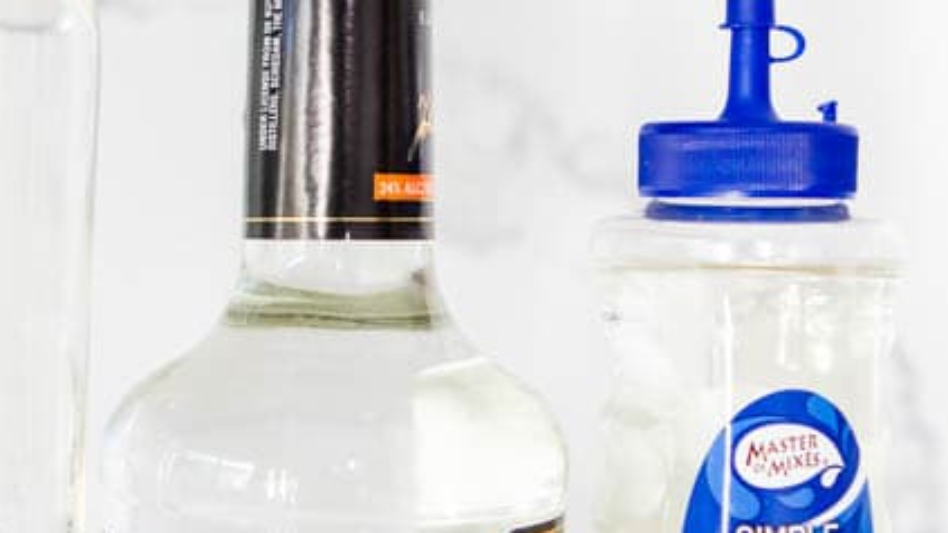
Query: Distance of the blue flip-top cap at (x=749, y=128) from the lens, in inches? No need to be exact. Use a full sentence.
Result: From the viewpoint of this photo, the blue flip-top cap at (x=749, y=128) is 23 in away.
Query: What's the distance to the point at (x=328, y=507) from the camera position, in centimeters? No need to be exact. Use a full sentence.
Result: Along the camera's viewing axis, the point at (x=328, y=507) is 59 cm out.
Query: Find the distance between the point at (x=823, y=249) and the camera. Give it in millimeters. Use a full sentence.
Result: Relative to the camera, the point at (x=823, y=249) sits at a depth of 603 mm.
